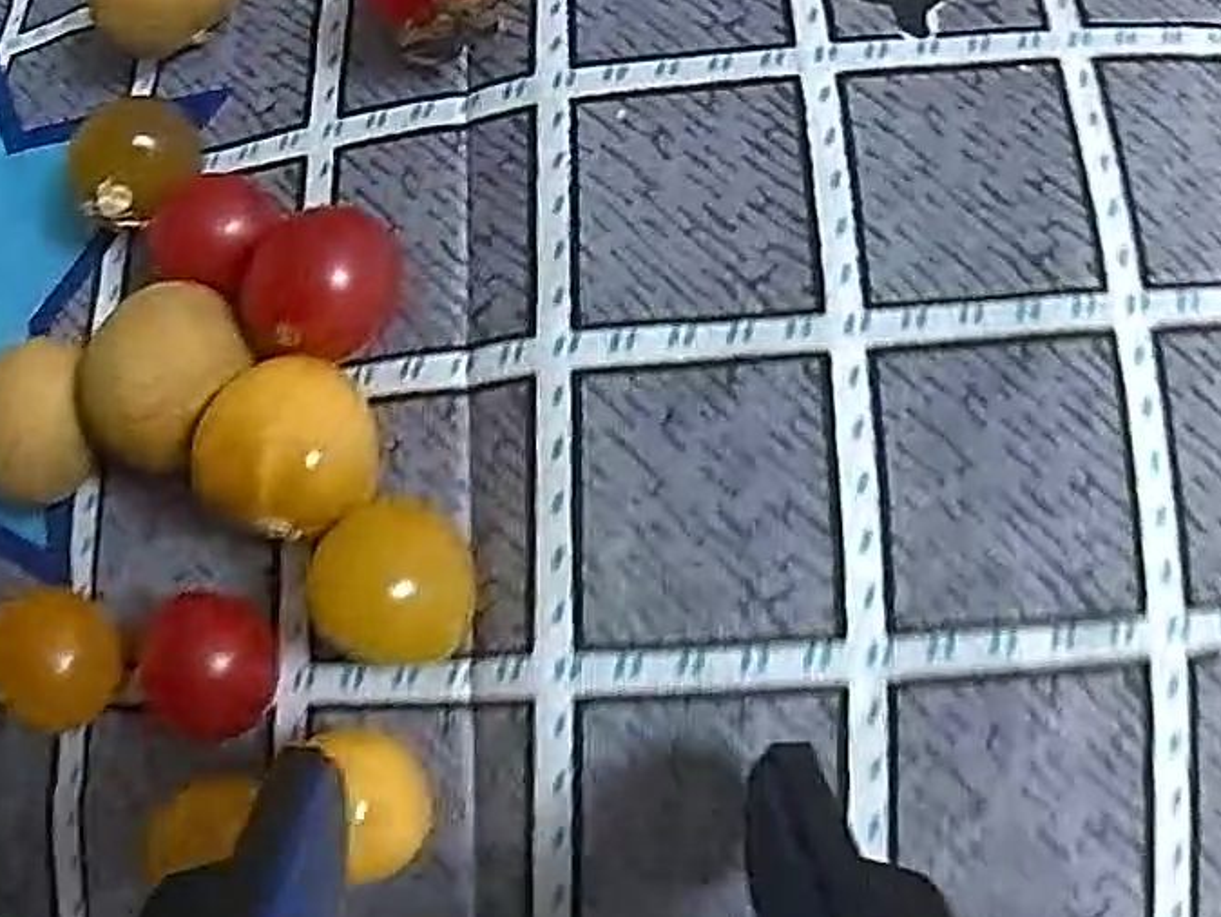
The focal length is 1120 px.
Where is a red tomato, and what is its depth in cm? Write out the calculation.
Location: (330, 270)
Endpoints: (313, 355), (328, 205)
Size in the image = √((328 − 313)² + (355 − 205)²) = 151 px
Real size ≈ 2.1 cm
Depth = focal length × real size ÷ size in the image = 1120 × 2.1 ÷ 151 = 15.6 cm
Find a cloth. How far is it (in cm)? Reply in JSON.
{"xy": [1125, 352], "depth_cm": 13.1}
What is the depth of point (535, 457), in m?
0.148
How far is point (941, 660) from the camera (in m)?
0.130
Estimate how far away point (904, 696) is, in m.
0.130
